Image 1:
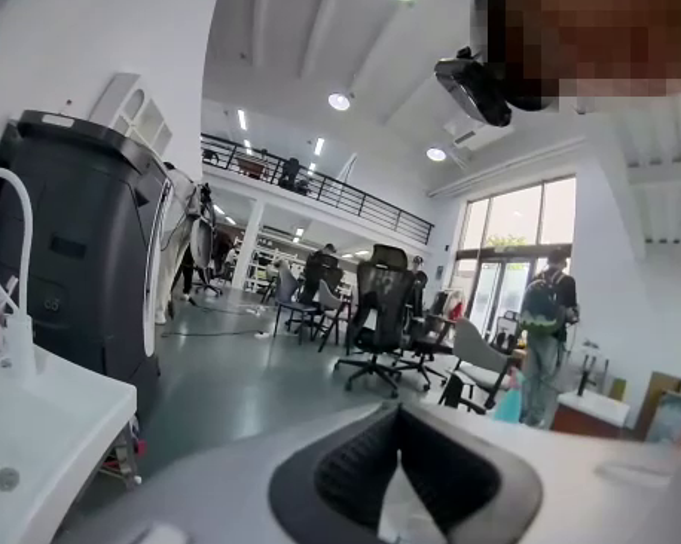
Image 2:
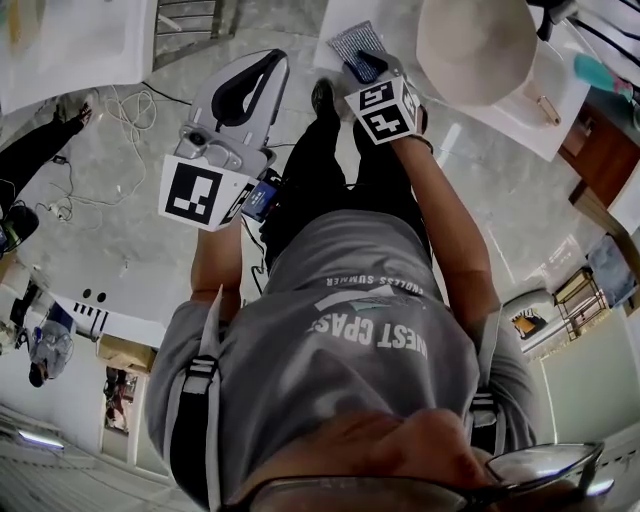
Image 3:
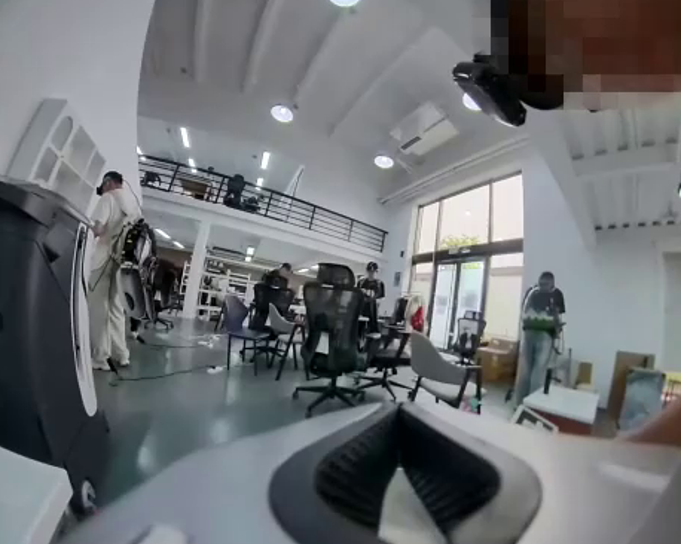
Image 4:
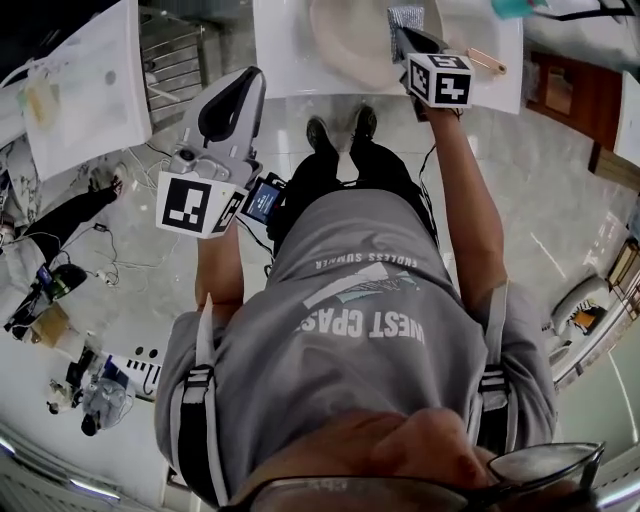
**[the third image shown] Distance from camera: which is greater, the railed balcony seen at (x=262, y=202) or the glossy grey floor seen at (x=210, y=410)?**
Measured from the camera, the farther of the railed balcony seen at (x=262, y=202) and the glossy grey floor seen at (x=210, y=410) is the railed balcony.

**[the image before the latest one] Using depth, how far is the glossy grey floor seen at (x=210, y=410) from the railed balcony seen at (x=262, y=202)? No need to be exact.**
A straight line from the glossy grey floor seen at (x=210, y=410) to the railed balcony seen at (x=262, y=202) would be 20 ft long.

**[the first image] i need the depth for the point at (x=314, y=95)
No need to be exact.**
The point at (x=314, y=95) is at a depth of 20 ft.

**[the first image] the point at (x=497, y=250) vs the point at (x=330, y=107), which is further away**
Ranking the point at (x=497, y=250) and the point at (x=330, y=107) by depth, the farther comes out as the point at (x=330, y=107).

